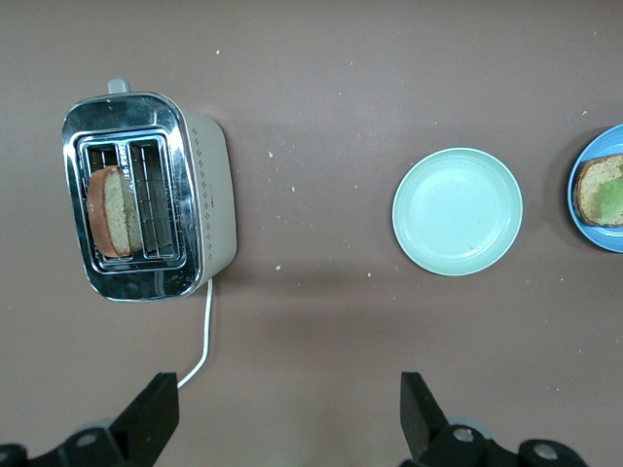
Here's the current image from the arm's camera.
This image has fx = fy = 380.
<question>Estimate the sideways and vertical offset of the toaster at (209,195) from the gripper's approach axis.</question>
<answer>left by 126 mm, up by 89 mm</answer>
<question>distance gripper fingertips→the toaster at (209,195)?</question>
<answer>367 mm</answer>
